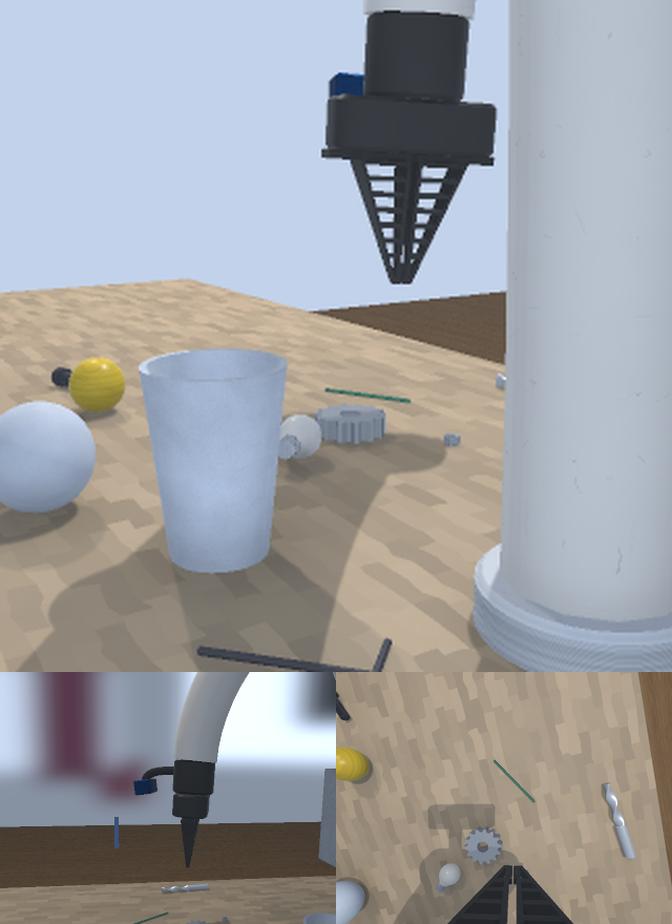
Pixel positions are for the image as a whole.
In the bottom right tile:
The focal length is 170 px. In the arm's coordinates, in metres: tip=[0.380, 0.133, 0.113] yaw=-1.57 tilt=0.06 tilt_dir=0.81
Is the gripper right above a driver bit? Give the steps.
Driver bit: at (514, 780)
Spot straight below the gripper: (516, 827)
Error right in the image ~ -0.005 m
Error up in the image ~ 0.062 m
Image right, in the arm's axes = (cos(yaw), sin(yaw)) = (cos(-1.57), sin(-1.57)) = (0.001, -1.000)
Image up, in the arm's axes = (-sin(yaw), cos(yaw)) = (1.000, 0.001)
Move = error right * image right + error up * image up = -0.005 * (0.001, -1.000) + 0.062 * (1.000, 0.001) = (0.062, 0.005) m
New position = tip + move = (0.380, 0.133) + (0.062, 0.005) = (0.442, 0.138) m
Distance to move = sqrt(0.062**2 + 0.005**2) = 0.062 m
Lined up (within 0.02 m)? 0.062 >= 0.02, so no
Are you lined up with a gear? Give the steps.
Gear: at (481, 850)
Spot straight below the gripper: (516, 827)
Error right in the image ~ -0.045 m
Error up in the image ~ -0.029 m
Image right, in the arm's axes = (cos(yaw), sin(yaw)) = (cos(-1.57), sin(-1.57)) = (0.001, -1.000)
Image up, in the arm's axes = (-sin(yaw), cos(yaw)) = (1.000, 0.001)
Move = error right * image right + error up * image up = -0.045 * (0.001, -1.000) + (-0.029) * (1.000, 0.001) = (-0.029, 0.045) m
New position = tip + move = (0.380, 0.133) + (-0.029, 0.045) = (0.351, 0.178) m
Distance to move = sqrt((-0.029)**2 + 0.045**2) = 0.054 m
Lined up (within 0.02 m)? 0.054 >= 0.02, so no
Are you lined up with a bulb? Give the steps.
Bulb: at (448, 876)
Spot straight below the gripper: (516, 827)
Error right in the image ~ -0.083 m
Error up in the image ~ -0.058 m
Image right, in the arm's axes = (cos(yaw), sin(yaw)) = (cos(-1.57), sin(-1.57)) = (0.001, -1.000)
Image up, in the arm's axes = (-sin(yaw), cos(yaw)) = (1.000, 0.001)
Move = error right * image right + error up * image up = -0.083 * (0.001, -1.000) + (-0.058) * (1.000, 0.001) = (-0.058, 0.083) m
New position = tip + move = (0.380, 0.133) + (-0.058, 0.083) = (0.322, 0.216) m
Distance to move = sqrt((-0.058)**2 + 0.083**2) = 0.101 m
Lined up (within 0.02 m)? 0.101 >= 0.02, so no
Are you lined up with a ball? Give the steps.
Ball: at (346, 763)
Spot straight below the gripper: (516, 827)
Error right in the image ~ -0.191 m
Error up in the image ~ 0.077 m
Image right, in the arm's axes = (cos(yaw), sin(yaw)) = (cos(-1.57), sin(-1.57)) = (0.001, -1.000)
Image up, in the arm's axes = (-sin(yaw), cos(yaw)) = (1.000, 0.001)
Move = error right * image right + error up * image up = -0.191 * (0.001, -1.000) + 0.077 * (1.000, 0.001) = (0.077, 0.191) m
New position = tip + move = (0.380, 0.133) + (0.077, 0.191) = (0.457, 0.324) m
Distance to move = sqrt(0.077**2 + 0.191**2) = 0.206 m
Lined up (within 0.02 m)? 0.206 >= 0.02, so no
